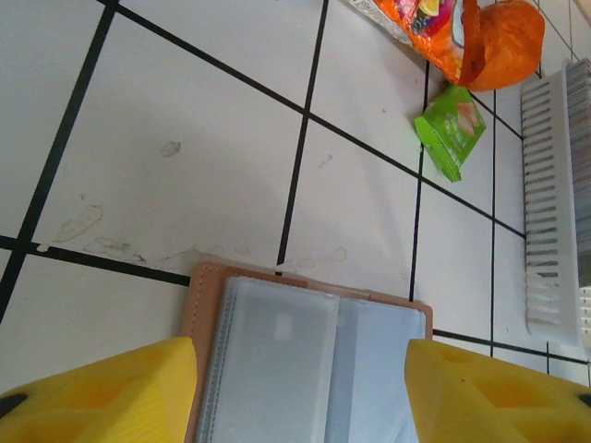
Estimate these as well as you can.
What's the spatial distance between point (134, 96) and the green packet @ (452, 129), in cm? A rough figure will do. Tell me briefly. Close to 21 cm.
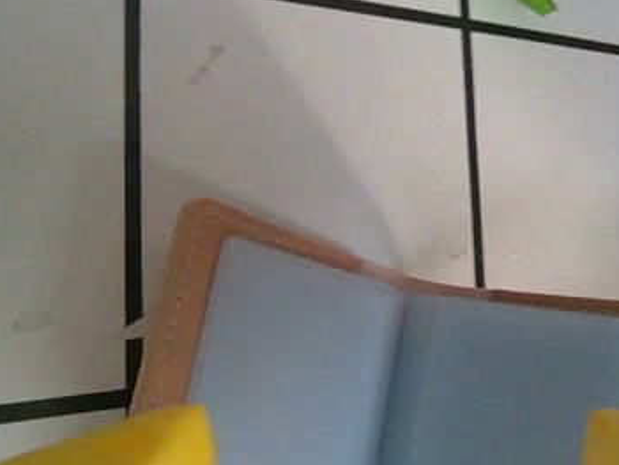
What's the spatial distance between point (11, 373) and point (55, 253), in cm? A rough figure will do. Tell me briefly. Close to 3 cm.
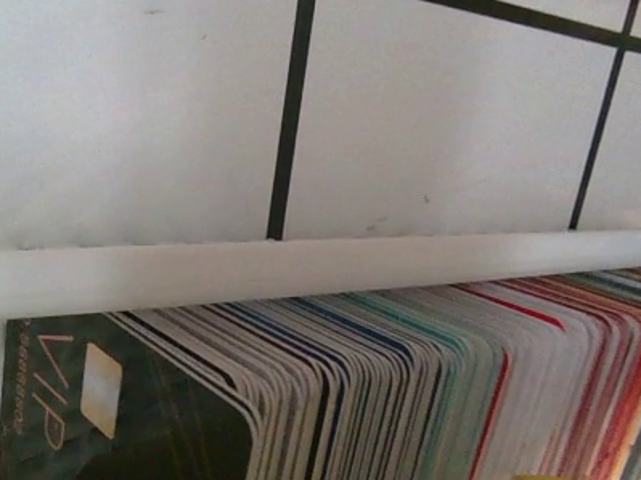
What's the spatial distance between point (155, 161) and the credit cards @ (424, 414), in cm? A rough figure will do. Tell me briefly. Close to 6 cm.
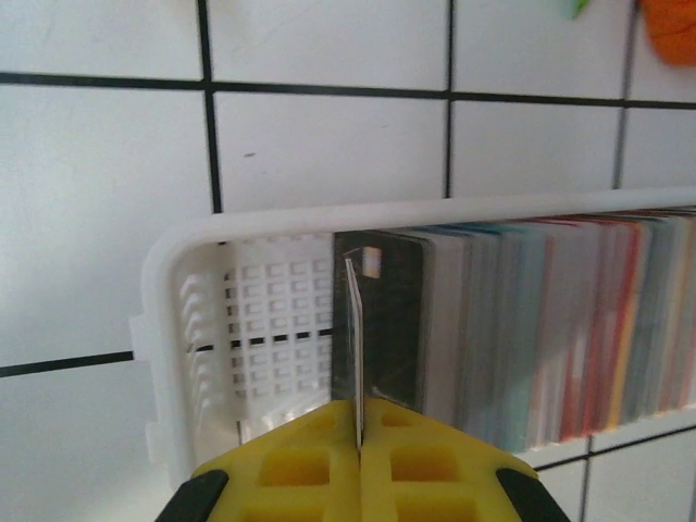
What's the spatial distance between the credit cards @ (544, 327) and the white tray @ (219, 233), in cm? A rough figure will do. Tell me briefly. Close to 11 cm.
